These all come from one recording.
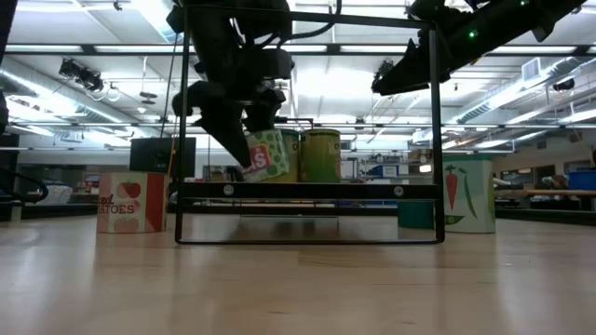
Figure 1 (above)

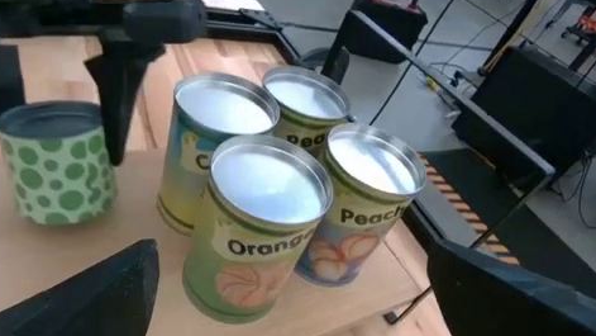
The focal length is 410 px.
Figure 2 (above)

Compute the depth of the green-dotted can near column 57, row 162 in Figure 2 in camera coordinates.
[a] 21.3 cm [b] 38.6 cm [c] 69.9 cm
a
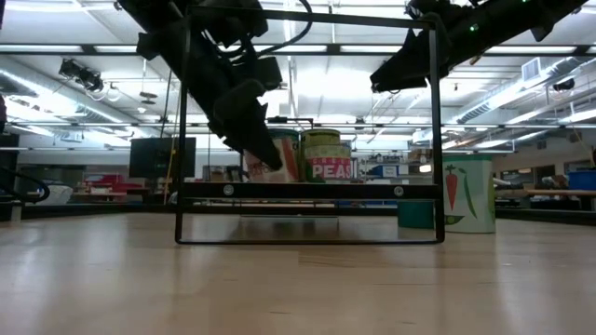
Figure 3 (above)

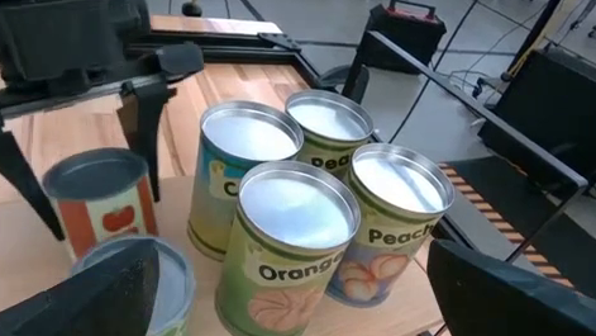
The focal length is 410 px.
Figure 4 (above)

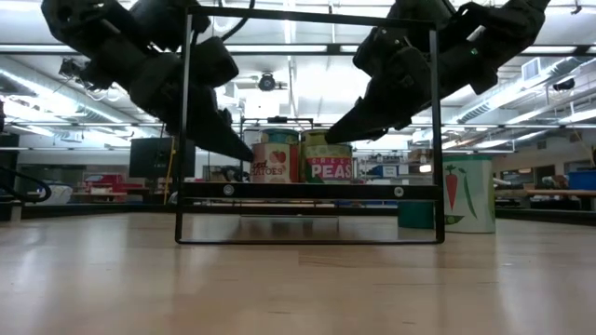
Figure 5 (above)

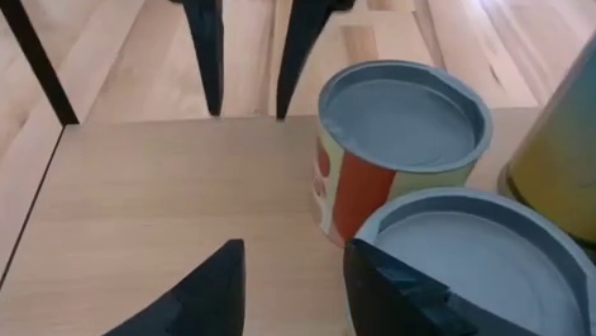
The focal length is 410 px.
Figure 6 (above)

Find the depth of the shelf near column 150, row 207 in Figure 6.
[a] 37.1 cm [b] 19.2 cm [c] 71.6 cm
b
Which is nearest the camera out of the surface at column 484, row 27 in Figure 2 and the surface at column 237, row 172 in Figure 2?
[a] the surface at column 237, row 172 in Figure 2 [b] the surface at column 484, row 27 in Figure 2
a
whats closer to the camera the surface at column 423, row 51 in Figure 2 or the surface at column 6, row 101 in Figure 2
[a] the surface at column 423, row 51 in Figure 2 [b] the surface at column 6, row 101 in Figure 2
b
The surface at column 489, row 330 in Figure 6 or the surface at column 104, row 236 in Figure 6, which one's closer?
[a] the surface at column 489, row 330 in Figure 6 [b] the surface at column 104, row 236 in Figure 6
a
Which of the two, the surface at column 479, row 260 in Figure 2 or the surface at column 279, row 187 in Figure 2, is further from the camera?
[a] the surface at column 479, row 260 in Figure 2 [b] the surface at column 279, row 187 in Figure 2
b
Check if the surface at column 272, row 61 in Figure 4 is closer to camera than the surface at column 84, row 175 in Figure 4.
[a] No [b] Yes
a
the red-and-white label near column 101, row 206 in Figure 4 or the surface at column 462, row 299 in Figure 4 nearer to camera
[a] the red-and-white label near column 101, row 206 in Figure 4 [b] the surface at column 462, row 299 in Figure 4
b
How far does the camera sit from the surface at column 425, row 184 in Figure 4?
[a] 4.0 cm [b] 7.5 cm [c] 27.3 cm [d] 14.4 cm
c
